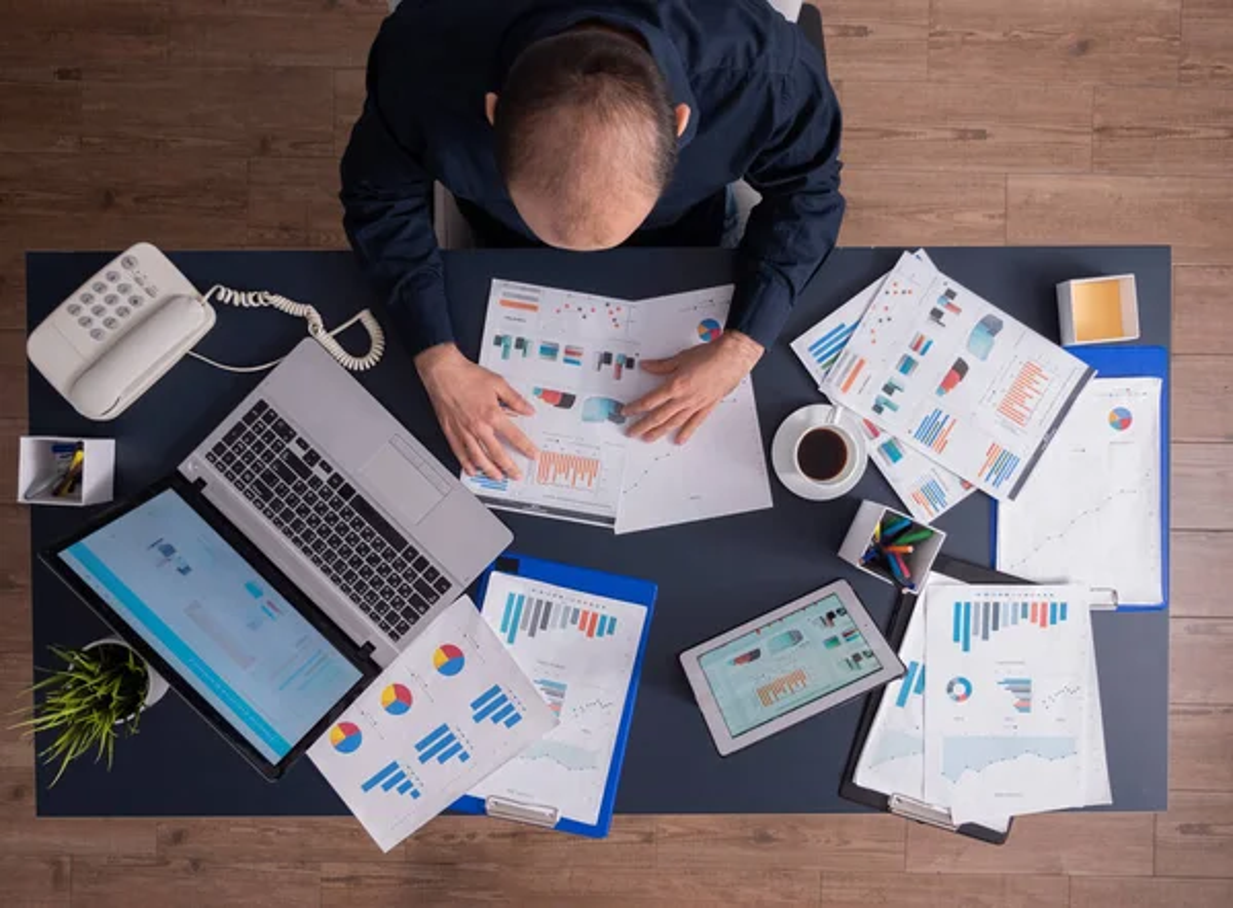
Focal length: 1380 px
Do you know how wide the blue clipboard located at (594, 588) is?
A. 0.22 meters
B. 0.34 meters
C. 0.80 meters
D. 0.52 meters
A.
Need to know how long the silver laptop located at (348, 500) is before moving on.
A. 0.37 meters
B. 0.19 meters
A.
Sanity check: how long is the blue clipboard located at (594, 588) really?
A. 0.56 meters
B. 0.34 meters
B.
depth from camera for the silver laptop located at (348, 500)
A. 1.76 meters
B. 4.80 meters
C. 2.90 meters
A.
